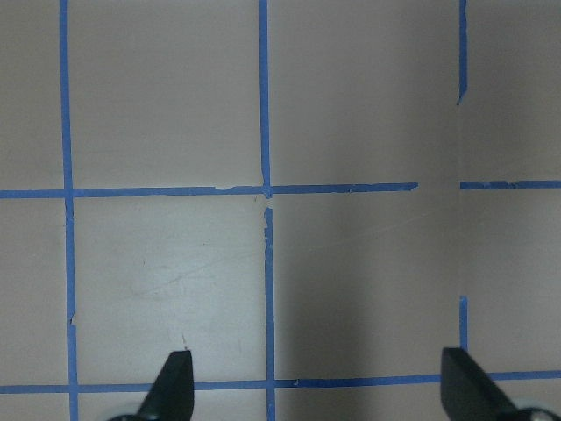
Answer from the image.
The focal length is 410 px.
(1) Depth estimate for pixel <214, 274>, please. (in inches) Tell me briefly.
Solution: Seen from the camera, pixel <214, 274> lies at a depth of 19.4 in.
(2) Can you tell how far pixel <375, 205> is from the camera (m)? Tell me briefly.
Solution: Seen from the camera, pixel <375, 205> lies at a depth of 0.496 m.
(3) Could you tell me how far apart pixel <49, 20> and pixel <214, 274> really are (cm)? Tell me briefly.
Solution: The real-world distance between pixel <49, 20> and pixel <214, 274> is approximately 35.9 cm.
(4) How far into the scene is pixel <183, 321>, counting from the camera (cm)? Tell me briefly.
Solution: The camera is separated from pixel <183, 321> by 49.4 cm.
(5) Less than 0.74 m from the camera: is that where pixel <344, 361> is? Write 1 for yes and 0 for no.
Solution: 1
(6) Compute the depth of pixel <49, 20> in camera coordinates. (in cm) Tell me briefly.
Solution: The z-distance from the camera to pixel <49, 20> is 47.8 cm.
